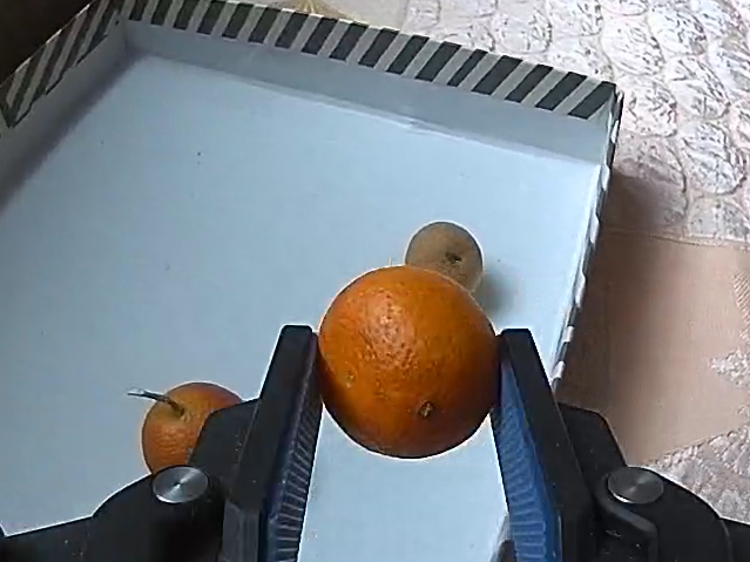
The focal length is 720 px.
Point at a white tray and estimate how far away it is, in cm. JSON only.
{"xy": [173, 189], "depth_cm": 26.2}
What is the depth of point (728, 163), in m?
0.271
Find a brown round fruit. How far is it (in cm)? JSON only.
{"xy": [440, 246], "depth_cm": 21.6}
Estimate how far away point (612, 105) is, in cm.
25.1
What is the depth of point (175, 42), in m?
0.307
